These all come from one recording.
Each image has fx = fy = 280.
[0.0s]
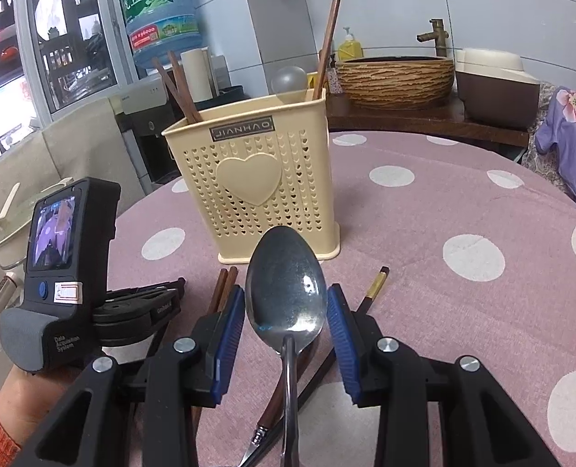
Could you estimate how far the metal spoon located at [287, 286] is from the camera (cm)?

12.0 cm

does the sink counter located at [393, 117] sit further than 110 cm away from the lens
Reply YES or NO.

NO

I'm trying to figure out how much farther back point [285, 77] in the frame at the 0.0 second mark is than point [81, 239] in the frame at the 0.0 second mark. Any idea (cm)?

12.0 cm

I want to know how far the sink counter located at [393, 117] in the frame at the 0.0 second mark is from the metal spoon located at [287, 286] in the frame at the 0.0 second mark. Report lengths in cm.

67.7 cm

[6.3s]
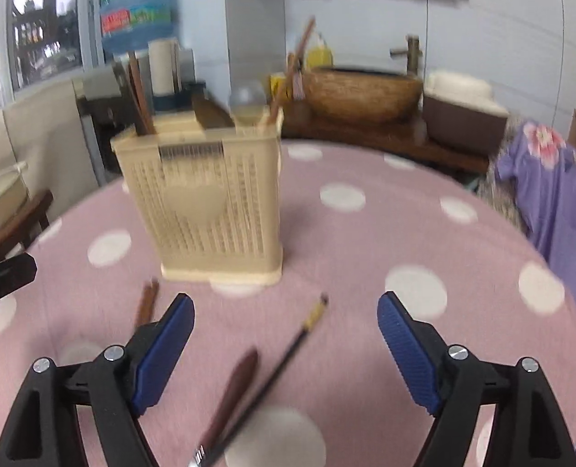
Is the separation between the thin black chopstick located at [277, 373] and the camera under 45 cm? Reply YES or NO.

YES

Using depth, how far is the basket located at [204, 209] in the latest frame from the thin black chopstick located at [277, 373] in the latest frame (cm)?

14.8 cm

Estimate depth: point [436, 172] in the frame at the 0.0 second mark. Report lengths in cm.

38.2 cm

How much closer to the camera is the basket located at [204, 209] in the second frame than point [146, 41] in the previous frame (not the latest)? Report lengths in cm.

44.4 cm

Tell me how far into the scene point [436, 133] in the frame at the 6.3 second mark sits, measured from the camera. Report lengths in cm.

59.1 cm

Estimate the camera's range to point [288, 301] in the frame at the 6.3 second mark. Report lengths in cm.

26.5 cm

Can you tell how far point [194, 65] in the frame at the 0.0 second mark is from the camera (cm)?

68.2 cm

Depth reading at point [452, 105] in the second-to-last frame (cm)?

68.1 cm

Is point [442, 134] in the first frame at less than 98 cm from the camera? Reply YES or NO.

YES

